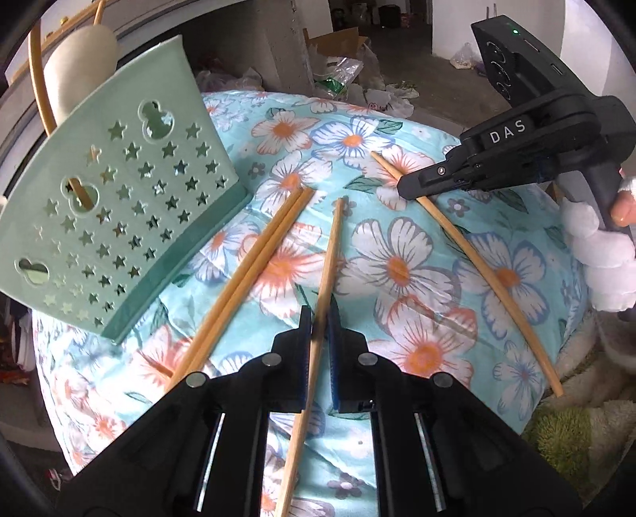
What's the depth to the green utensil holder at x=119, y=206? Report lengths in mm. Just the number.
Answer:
106
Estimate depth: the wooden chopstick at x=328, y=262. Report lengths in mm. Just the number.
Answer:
147
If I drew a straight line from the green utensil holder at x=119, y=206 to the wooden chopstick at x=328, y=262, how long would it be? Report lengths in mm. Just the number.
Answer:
135
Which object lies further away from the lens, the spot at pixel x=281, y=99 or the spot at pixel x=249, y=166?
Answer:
spot at pixel x=281, y=99
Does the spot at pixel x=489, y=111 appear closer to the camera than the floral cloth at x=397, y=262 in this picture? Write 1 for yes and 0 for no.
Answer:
0
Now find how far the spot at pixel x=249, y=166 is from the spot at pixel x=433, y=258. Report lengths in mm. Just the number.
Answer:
173
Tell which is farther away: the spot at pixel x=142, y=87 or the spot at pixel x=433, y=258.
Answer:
spot at pixel x=433, y=258
